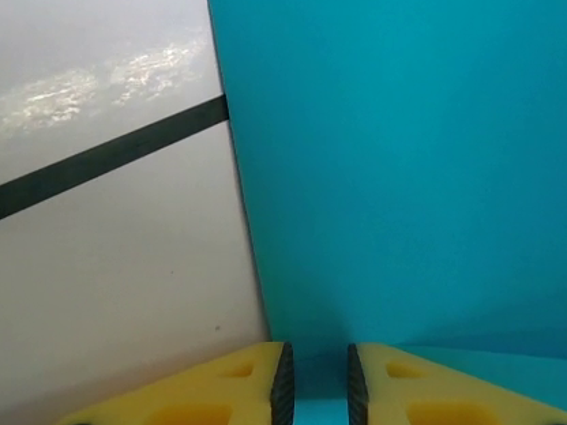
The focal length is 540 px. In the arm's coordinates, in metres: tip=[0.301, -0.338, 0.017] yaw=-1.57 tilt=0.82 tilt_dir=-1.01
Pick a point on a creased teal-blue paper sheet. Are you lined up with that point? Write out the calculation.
Creased teal-blue paper sheet: pixel (484, 41)
Where the gripper would land if it went straight down: (309, 361)
Offset right in the image ≈ 0.025 m
Offset up in the image ≈ 0.056 m
Image right, in the arm's axes = (cos(yaw), sin(yaw)) = (cos(-1.57), sin(-1.57)) = (0.001, -1.000)
Image up, in the arm's axes = (-sin(yaw), cos(yaw)) = (1.000, 0.001)
Move = offset right × image right + offset up × image up = 0.025 × (0.001, -1.000) + 0.056 × (1.000, 0.001) = (0.056, -0.025) m
Target = tip + move = (0.301, -0.338) + (0.056, -0.025) = (0.357, -0.363) m
Length of the move = √(0.056² + (-0.025)²) = 0.061 m
Lined up (within 0.02 m)? 0.061 ≥ 0.02, so no
